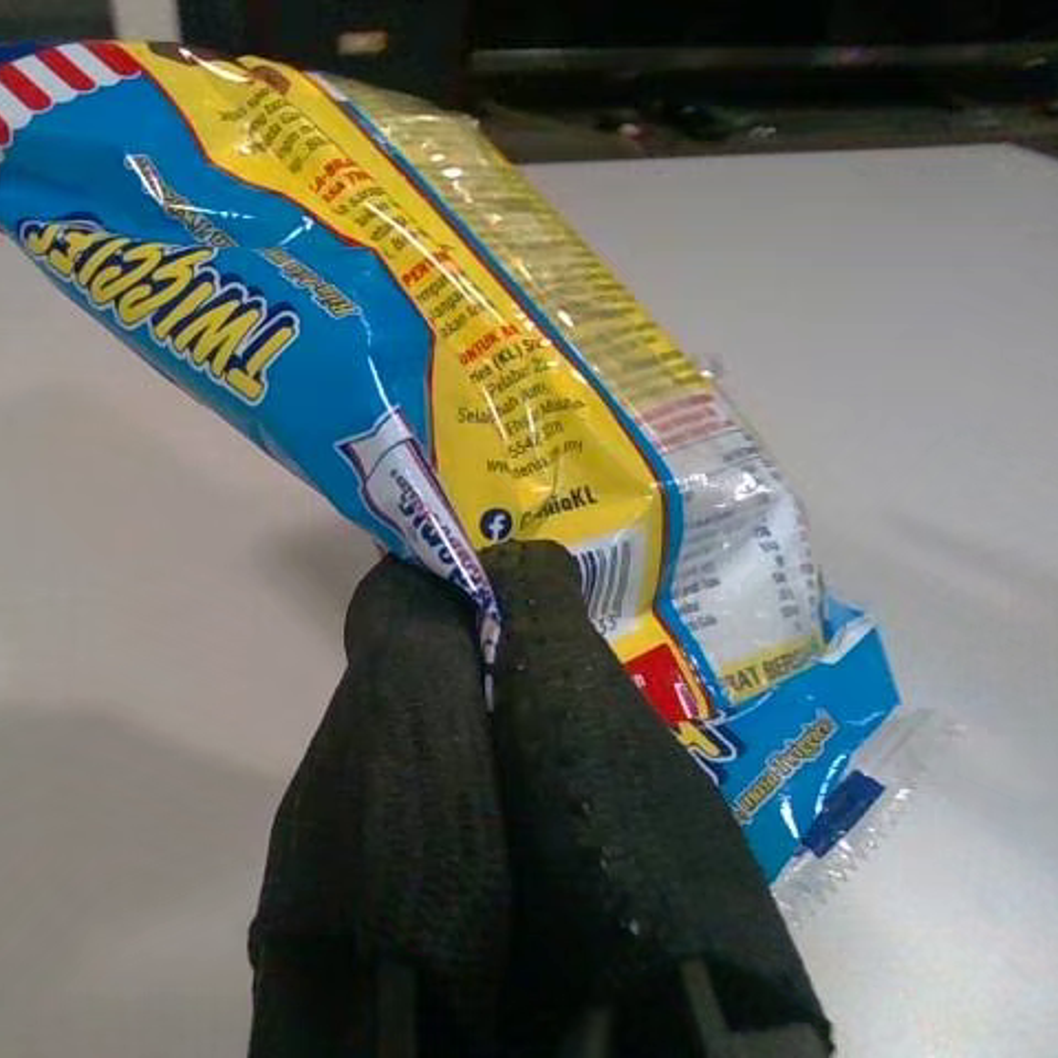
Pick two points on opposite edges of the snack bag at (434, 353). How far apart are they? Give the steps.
Physical span ≈ 14.1 cm
Endpoints: (74, 42), (872, 731)
Span in pixels = √((872 - 74)² + (731 - 42)²) = 1054 px
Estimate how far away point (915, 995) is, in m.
0.165
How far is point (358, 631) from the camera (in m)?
0.085
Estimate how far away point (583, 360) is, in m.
0.124
